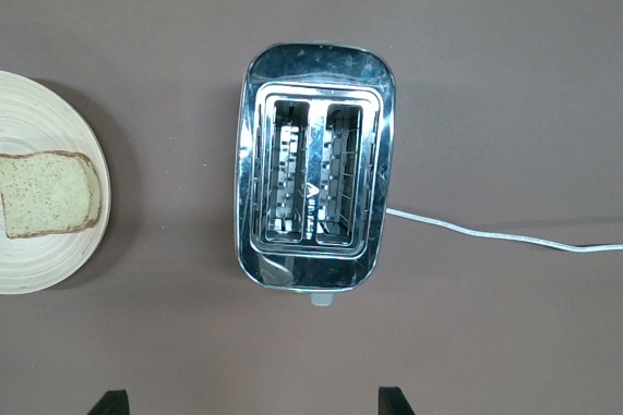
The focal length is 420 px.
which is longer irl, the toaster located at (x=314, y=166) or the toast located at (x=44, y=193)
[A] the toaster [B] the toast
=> A
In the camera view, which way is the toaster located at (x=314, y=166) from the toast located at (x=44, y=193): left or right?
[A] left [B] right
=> B
